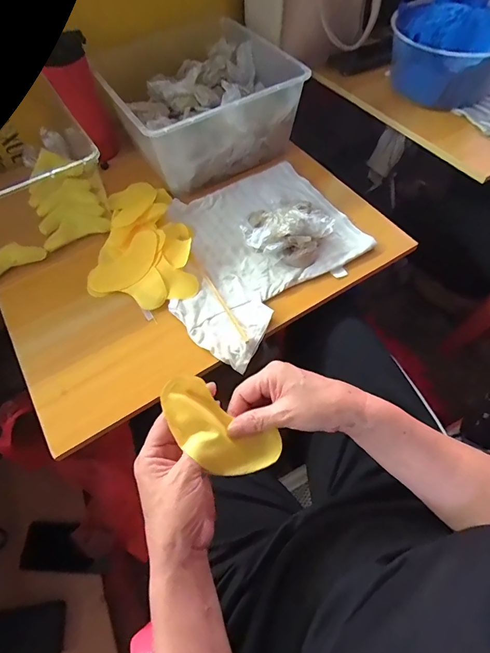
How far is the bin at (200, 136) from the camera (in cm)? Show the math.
Opposite edges: (133, 140), (309, 68)
Physical span ~ 35.1 cm
Span in the image = sqrt((309 - 133)**2 + (140 - 68)**2) = 190 px
Focal length ~ 370 px
Distance = focal length * physical span / span in the image = 370 * 35.1 / 190 = 68.4 cm
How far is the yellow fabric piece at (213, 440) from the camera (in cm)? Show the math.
Opposite edges: (163, 388), (275, 462)
Physical span ~ 12.3 cm
Span in the image = sqrt((275 - 163)**2 + (462 - 388)**2) = 134 px
Distance = focal length * physical span / span in the image = 370 * 12.3 / 134 = 34.0 cm
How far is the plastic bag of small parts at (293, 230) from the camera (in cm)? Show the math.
Opposite edges: (249, 215), (318, 255)
Physical span ~ 12.4 cm
Span in the image = sqrt((318 - 249)**2 + (255 - 215)**2) = 80 px
Distance = focal length * physical span / span in the image = 370 * 12.4 / 80 = 57.4 cm
